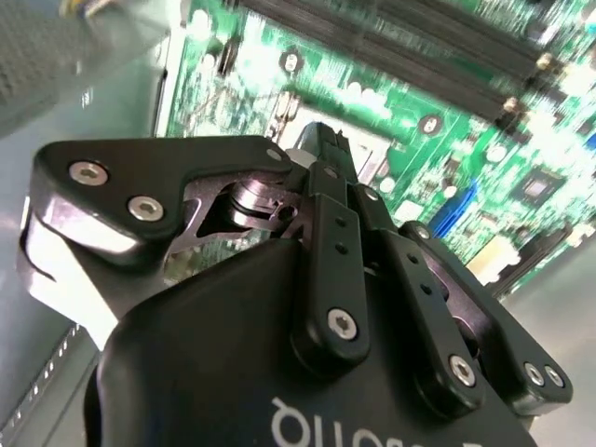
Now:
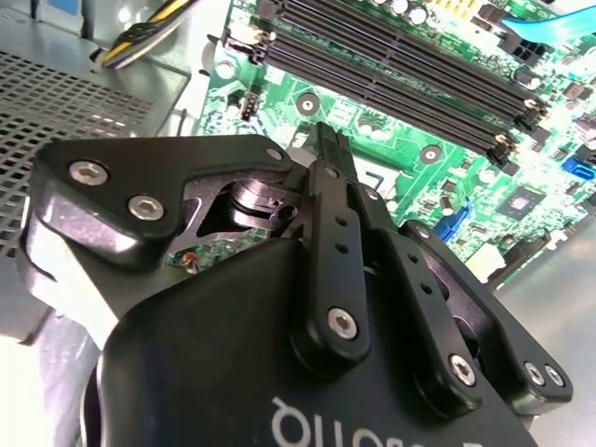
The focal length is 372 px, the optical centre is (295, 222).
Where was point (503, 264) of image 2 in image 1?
[516, 261]
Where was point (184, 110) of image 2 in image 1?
[163, 69]
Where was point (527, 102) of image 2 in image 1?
[540, 63]
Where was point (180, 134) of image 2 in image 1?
[161, 97]
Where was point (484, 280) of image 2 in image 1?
[493, 279]
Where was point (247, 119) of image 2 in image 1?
[225, 73]
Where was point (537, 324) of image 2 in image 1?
[559, 337]
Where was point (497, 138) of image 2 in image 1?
[505, 106]
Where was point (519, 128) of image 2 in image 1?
[530, 93]
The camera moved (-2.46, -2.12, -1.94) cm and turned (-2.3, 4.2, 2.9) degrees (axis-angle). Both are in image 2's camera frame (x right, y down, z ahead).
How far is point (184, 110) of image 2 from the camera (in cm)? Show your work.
Match in image 1: (163, 69)
Lens distortion: small
Corrected for the turn = (163, 69) rotated by (2.3, -4.2, -2.9) degrees = (120, 54)
Parallax in x = 120 − 184 = -64 px
Pixels from centre = 120 − 295 = -175 px
Depth = (focal length × move right − pixels from centre × move ahead) / parallax = (372 × (-2.46) − (-175) × (-1.94)) / (-64) = (-915.12 − 339.5) / (-64) = -1254.62 / (-64) = 19.6 cm
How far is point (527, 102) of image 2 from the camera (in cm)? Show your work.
Match in image 1: (540, 63)
Lens distortion: small
Corrected for the turn = (540, 63) rotated by (2.3, -4.2, -2.9) degrees = (498, 41)
Parallax in y = 41 − 102 = -61 px
Pixels from centre = 41 − 222 = -181 px
Depth = (focal length × move down − pixels from centre × move ahead) / parallax = (372 × (-2.12) − (-181) × (-1.94)) / (-61) = (-788.64 − 351.14) / (-61) = -1139.78 / (-61) = 18.7 cm
